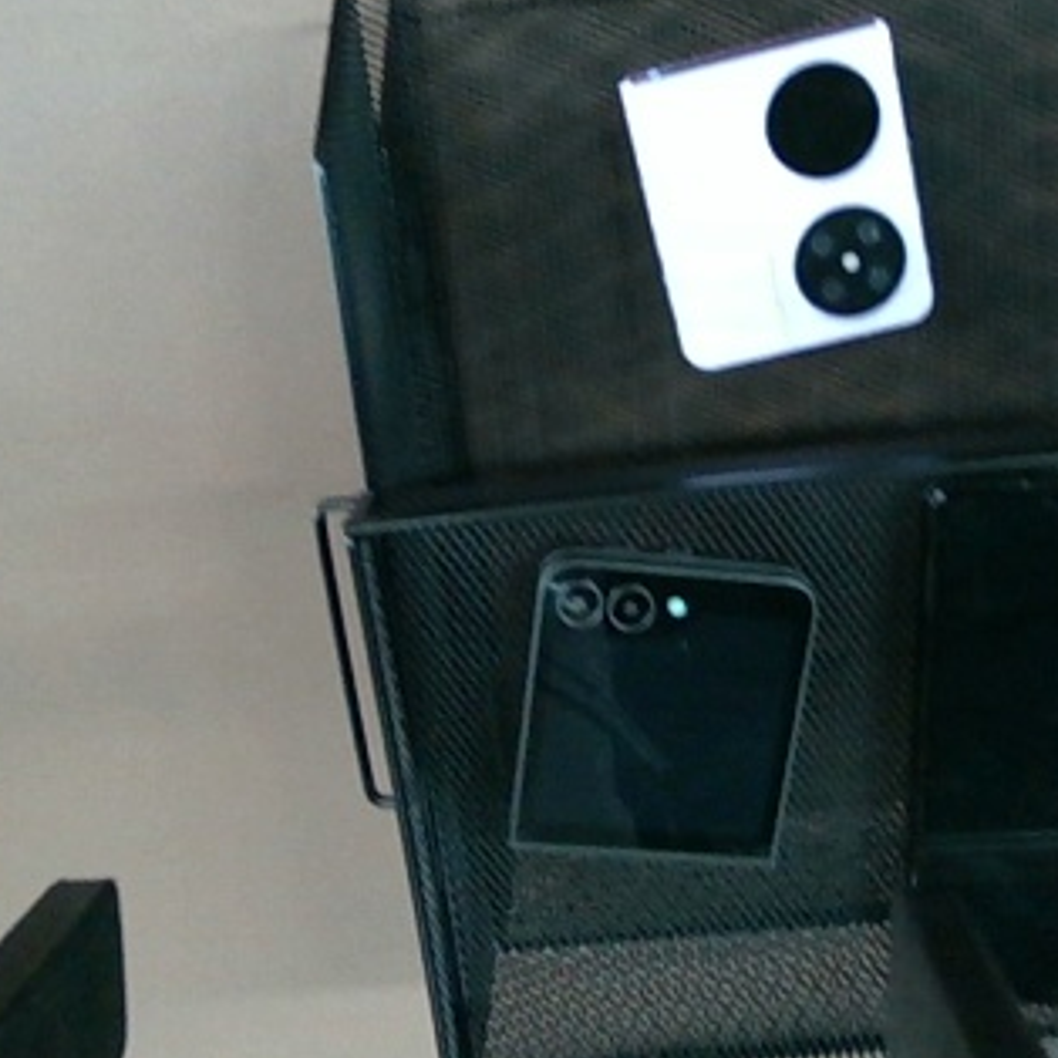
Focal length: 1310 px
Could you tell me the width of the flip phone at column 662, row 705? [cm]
approx. 7.2 cm

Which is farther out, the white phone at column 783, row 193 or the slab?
the white phone

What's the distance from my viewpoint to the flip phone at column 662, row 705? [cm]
approx. 34.6 cm

